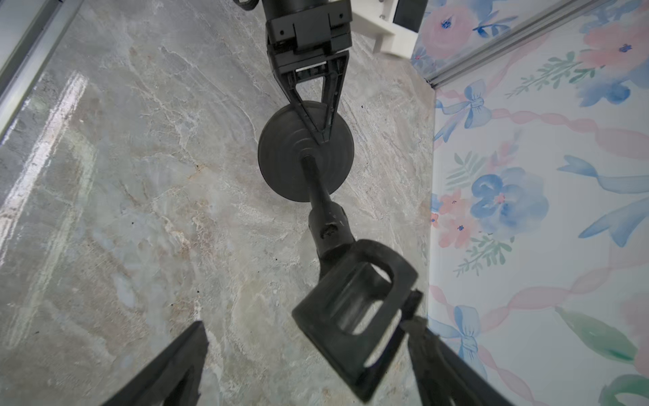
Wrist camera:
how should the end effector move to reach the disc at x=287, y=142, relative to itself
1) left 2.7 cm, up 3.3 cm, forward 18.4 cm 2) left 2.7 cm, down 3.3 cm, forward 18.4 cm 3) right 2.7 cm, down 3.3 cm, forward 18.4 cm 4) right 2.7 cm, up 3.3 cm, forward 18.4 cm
1
